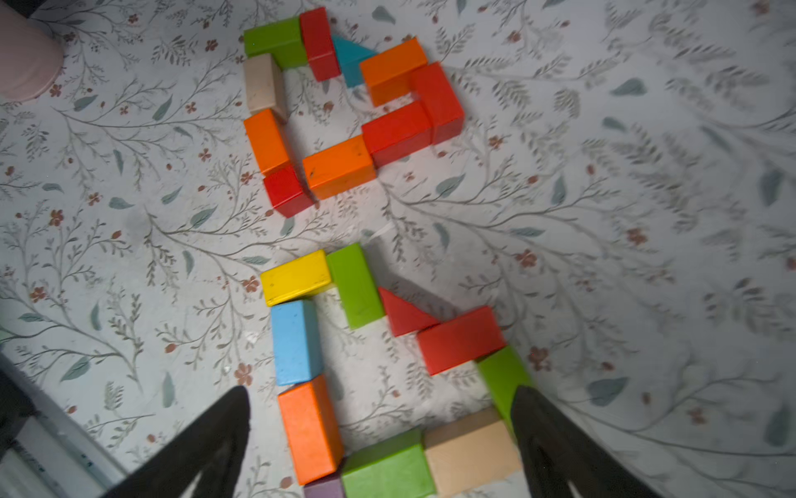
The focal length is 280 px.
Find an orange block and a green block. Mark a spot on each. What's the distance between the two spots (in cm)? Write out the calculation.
Orange block: pixel (305, 403), depth ~ 21.2 cm
Green block: pixel (352, 277), depth ~ 22.7 cm
Difference in the image plane ~ 9.4 cm
Depth difference = 22.7 - 21.2 = 1.5 cm
Total distance = sqrt(difference in the image plane**2 + depth difference**2) = sqrt(9.4**2 + 1.5**2) = 9.5 cm
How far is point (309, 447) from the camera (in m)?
0.206
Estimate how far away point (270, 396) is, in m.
0.243
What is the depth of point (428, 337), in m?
0.211
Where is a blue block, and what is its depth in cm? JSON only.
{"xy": [294, 317], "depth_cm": 22.6}
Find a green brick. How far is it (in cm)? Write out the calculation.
Location: (275, 38)
Edges: (245, 52), (301, 40)
Size in pixels = sqrt((301 - 245)**2 + (52 - 40)**2) = 57 px
Physical size ~ 6.0 cm
Depth = focal length * physical size / size in pixels = 280 * 6.0 / 57 = 29.5 cm
